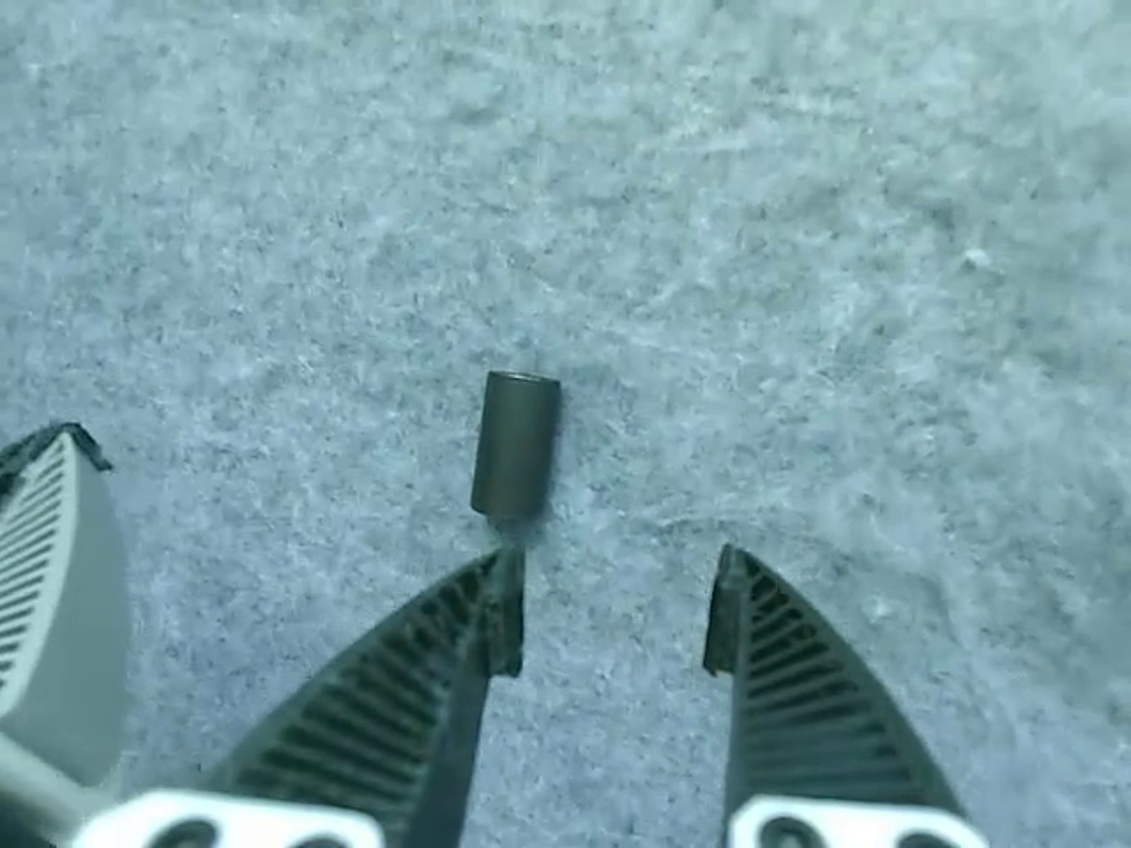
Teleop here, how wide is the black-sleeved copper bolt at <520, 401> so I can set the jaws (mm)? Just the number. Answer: 17
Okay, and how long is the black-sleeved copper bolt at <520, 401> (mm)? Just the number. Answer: 35
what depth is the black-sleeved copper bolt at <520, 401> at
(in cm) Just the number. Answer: 18.5
